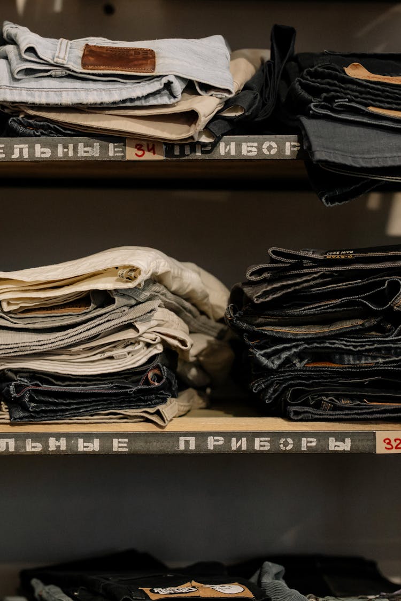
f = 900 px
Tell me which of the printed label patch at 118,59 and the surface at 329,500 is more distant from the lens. surface at 329,500
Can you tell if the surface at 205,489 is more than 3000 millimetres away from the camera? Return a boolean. False
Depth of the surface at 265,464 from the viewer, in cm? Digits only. 126.1
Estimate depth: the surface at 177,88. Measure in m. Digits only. 0.950
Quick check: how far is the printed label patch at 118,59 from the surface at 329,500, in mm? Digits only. 675
